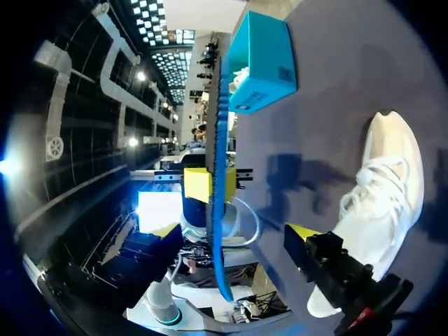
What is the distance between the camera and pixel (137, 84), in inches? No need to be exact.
Somewhere near 202 in.

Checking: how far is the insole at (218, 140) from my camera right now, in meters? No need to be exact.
0.06 m or so.

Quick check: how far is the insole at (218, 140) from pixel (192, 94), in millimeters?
I get 7969 mm.

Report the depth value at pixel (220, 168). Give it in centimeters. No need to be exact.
It's about 6 cm away.

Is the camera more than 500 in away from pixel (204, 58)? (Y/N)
N

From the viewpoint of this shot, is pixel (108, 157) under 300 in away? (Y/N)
Y

